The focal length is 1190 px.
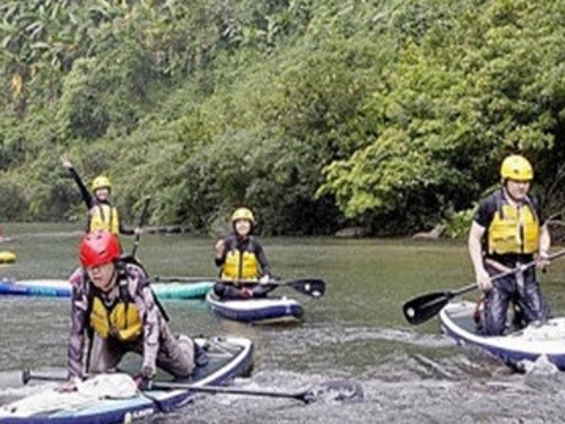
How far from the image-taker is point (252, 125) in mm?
36721

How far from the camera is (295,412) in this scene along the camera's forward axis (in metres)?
8.27

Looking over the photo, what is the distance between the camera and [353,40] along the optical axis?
125 feet

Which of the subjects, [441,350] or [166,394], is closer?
[166,394]

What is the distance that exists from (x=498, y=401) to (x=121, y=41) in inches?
2210

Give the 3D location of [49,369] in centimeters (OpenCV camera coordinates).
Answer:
(-189, 128, 964)

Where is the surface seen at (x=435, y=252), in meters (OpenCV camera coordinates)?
(3.11, 0.83, 24.55)

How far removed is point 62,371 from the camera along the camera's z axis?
8973mm

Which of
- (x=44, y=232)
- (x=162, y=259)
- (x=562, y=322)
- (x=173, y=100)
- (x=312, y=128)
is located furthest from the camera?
(x=173, y=100)

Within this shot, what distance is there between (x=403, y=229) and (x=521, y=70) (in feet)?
19.5

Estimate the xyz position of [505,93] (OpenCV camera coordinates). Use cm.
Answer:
(537, -285, 2876)

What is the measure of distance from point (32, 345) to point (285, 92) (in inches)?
960

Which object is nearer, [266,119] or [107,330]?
[107,330]

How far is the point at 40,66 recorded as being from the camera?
212 ft

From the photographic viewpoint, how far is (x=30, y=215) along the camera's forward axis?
56390mm

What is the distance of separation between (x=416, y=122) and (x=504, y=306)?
20.3 metres

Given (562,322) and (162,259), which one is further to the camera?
(162,259)

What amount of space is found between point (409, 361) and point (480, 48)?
21446mm

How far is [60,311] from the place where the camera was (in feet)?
49.0

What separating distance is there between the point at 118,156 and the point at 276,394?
155 ft

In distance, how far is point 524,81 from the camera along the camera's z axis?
28.2 m

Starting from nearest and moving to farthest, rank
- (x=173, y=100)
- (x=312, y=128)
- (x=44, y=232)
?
(x=312, y=128), (x=44, y=232), (x=173, y=100)

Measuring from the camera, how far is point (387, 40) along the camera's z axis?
39481mm
